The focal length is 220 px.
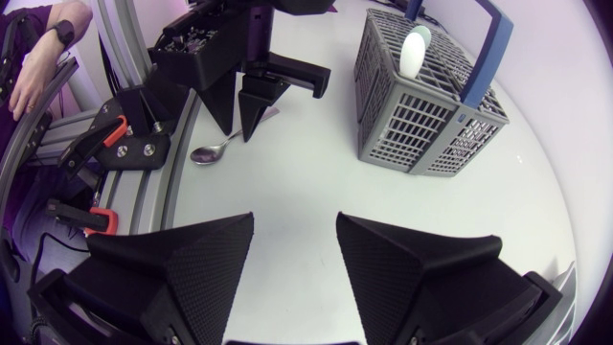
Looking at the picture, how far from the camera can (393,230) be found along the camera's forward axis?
72 mm

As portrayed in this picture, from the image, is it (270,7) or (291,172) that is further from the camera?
(291,172)

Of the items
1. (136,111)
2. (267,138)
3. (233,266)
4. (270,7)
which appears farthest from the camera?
(267,138)

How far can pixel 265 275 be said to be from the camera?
0.565 feet

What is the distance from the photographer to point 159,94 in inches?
7.18

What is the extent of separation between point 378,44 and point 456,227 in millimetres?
229

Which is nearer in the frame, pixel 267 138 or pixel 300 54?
pixel 267 138

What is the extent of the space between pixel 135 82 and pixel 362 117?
0.267 meters

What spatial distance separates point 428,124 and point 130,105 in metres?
0.299

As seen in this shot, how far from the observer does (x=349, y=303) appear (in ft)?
0.527

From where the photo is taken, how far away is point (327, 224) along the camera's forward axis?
0.204 m

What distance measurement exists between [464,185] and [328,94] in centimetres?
24.3

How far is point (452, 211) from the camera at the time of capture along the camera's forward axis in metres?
0.216

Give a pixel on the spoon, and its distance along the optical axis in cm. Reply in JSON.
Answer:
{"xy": [207, 152], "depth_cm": 22.4}

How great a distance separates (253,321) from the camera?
147mm

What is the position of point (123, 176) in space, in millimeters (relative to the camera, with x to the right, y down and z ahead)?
(-178, 16, 169)

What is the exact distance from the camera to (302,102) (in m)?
0.300

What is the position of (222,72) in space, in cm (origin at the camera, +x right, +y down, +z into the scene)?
(-4.8, -5.7, 12.6)

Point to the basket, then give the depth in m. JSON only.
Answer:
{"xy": [420, 105], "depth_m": 0.169}
